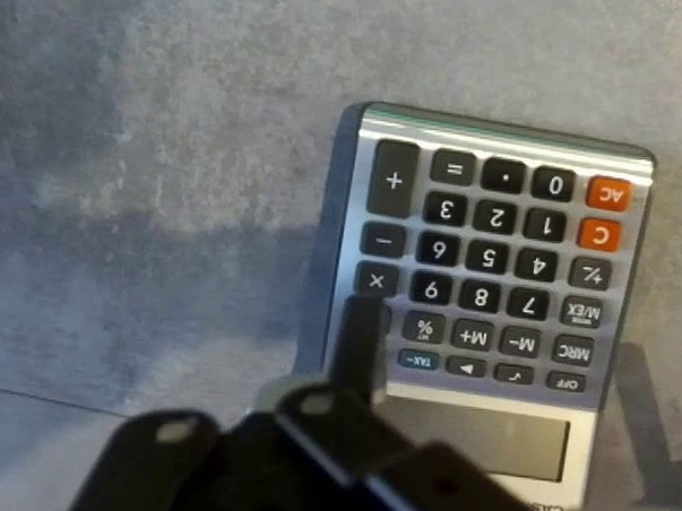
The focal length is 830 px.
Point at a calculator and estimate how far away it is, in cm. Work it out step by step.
Position in the image: (483, 218)
Endpoints: (314, 271), (619, 337)
Span in the image = √((619 − 314)² + (337 − 271)²) = 312 px
True span ≈ 11.0 cm
Distance from the camera = focal length × true span ÷ span in the image = 830 × 11.0 ÷ 312 = 29.3 cm
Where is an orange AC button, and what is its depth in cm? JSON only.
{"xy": [609, 196], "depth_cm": 28.0}
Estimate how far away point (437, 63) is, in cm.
27.8
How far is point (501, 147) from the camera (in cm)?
27.5
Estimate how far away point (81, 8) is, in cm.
26.9
